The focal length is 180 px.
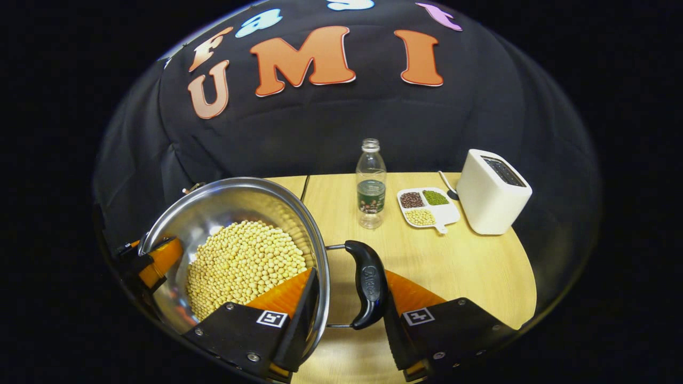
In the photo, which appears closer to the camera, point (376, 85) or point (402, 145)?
point (376, 85)

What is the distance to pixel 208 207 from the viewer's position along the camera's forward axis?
0.627ft

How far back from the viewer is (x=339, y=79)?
436mm

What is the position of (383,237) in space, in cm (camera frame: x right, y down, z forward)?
(9.4, 10.7, 37.4)

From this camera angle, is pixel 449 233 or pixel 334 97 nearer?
pixel 449 233

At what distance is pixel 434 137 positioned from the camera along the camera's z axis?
553mm

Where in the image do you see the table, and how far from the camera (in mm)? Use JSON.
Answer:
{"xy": [469, 267], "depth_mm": 251}

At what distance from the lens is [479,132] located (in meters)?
0.493

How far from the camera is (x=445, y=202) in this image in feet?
1.368

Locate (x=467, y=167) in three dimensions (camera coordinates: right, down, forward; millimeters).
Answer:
(350, -91, 379)

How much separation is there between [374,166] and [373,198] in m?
0.072

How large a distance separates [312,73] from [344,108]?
0.182 m

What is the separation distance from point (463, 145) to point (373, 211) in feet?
1.821

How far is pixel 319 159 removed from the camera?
2.125 ft

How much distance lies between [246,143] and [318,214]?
0.460m

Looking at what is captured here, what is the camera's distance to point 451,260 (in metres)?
0.280

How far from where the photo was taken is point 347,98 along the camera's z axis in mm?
487

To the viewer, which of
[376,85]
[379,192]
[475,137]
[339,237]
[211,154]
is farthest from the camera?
[211,154]
